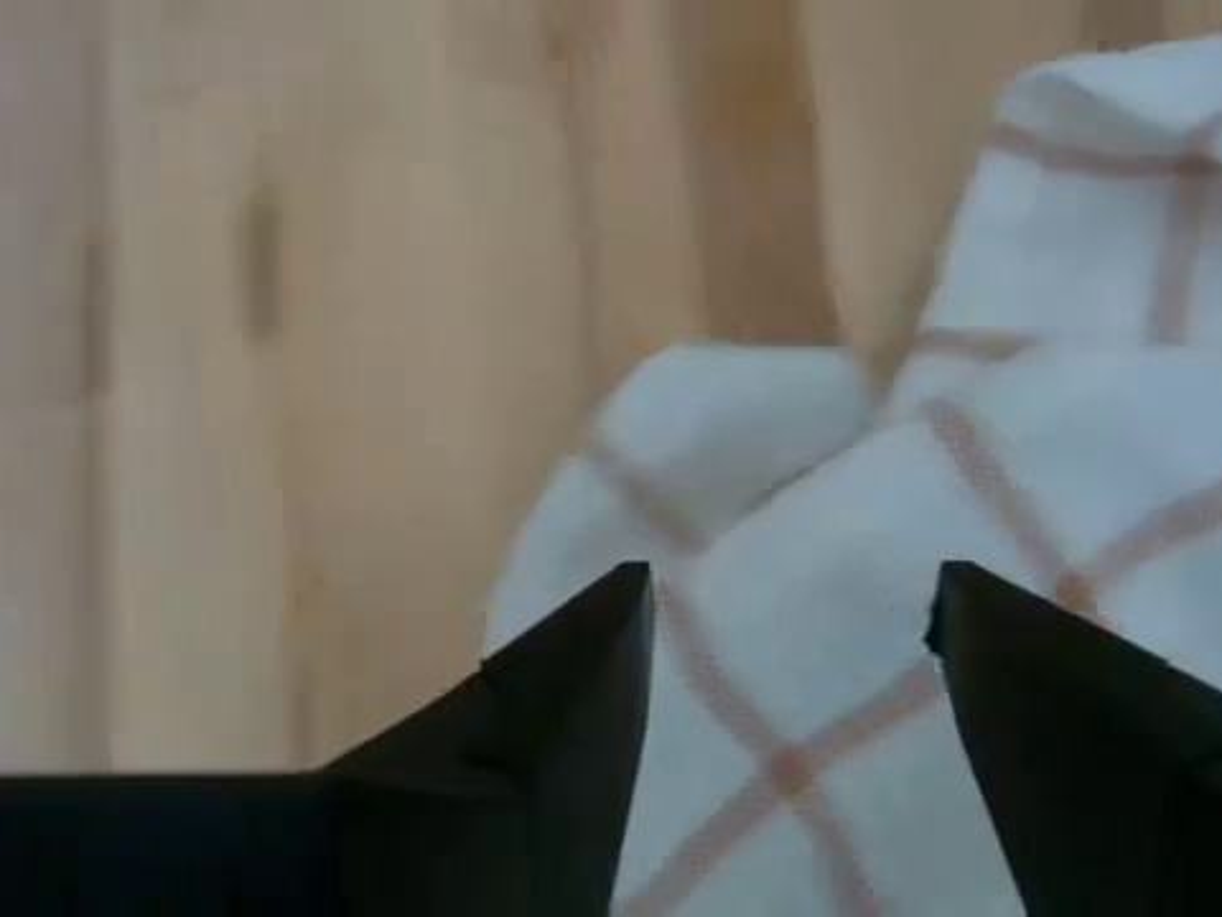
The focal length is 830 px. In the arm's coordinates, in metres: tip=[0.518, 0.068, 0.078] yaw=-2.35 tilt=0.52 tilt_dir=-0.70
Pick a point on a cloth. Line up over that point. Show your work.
Cloth: at (1202, 424)
Going straight down, the gripper lands at: (795, 600)
Offset right in the picture: about 0.075 m
Offset up in the picture: about 0.032 m
Picture right, in the arm's axes = (cos(yaw), sin(yaw)) = (cos(-2.35), sin(-2.35)) = (-0.703, -0.711)
Picture up, in the arm's axes = (-sin(yaw), cos(yaw)) = (0.711, -0.703)
Move = offset right * picture right + offset up * picture up = 0.075 * (-0.703, -0.711) + 0.032 * (0.711, -0.703) = (-0.030, -0.076) m
Goal = tip + move = (0.518, 0.068) + (-0.030, -0.076) = (0.488, -0.008) m
Length of the move = sqrt((-0.030)^2 + (-0.076)^2) = 0.082 m
Lined up already (within 0.02 m)? 0.082 >= 0.02, so no
